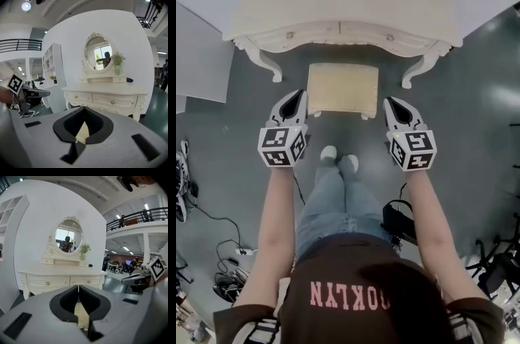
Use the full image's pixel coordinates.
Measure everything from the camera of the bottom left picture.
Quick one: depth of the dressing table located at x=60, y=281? roughly 15.1 in
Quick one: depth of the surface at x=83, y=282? roughly 19.4 in
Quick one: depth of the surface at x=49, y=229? roughly 21.9 in
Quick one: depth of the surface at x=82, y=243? roughly 33.0 in
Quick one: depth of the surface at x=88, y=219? roughly 33.0 in
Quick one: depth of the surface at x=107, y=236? roughly 125.9 in
